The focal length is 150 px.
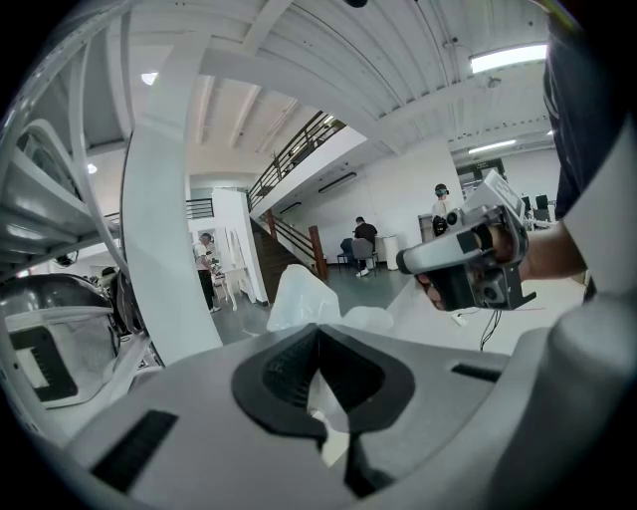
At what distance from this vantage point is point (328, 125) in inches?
113.49

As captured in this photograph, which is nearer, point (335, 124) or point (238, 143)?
point (335, 124)

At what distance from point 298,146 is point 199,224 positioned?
4.18 meters

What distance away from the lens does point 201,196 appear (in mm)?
4972

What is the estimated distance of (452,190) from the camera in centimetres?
221.0

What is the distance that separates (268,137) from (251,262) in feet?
18.32

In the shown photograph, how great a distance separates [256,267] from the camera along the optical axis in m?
2.42

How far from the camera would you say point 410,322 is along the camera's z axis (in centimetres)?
163.8

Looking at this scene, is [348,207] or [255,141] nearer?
[348,207]

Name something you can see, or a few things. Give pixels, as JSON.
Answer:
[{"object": "white tissue", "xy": [297, 298]}]

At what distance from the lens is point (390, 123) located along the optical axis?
1.78 meters

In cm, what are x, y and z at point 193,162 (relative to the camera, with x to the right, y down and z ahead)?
(-467.4, -341.8, 422.1)

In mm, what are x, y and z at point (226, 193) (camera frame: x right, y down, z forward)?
(-2017, -1321, 2925)

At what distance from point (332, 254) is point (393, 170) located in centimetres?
286.9

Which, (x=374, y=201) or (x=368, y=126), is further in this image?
(x=374, y=201)

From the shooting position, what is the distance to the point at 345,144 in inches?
89.66

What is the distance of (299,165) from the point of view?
316.4 centimetres

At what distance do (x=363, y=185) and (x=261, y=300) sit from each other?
3443mm
